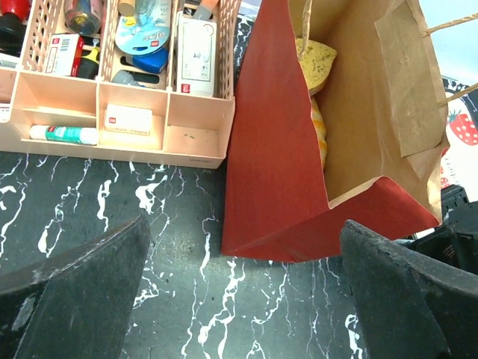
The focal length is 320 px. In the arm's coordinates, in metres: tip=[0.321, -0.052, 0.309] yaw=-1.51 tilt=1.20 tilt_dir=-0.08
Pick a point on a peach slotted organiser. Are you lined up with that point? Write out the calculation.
Peach slotted organiser: pixel (51, 100)
Going straight down, the gripper lands at: (172, 263)
Gap right in the image ≈ -0.166 m
Gap up in the image ≈ 0.190 m
Image right, in the arm's axes = (cos(yaw), sin(yaw)) = (cos(-1.51), sin(-1.51)) = (0.061, -0.998)
Image up, in the arm's axes = (-sin(yaw), cos(yaw)) = (0.998, 0.061)
Move = gap right × image right + gap up × image up = -0.166 × (0.061, -0.998) + 0.190 × (0.998, 0.061) = (0.179, 0.177) m
New position = tip + move = (0.321, -0.052) + (0.179, 0.177) = (0.500, 0.125) m
Length of the move = √(0.179² + 0.177²) = 0.252 m
Lined up (within 0.02 m)? 0.252 ≥ 0.02, so no
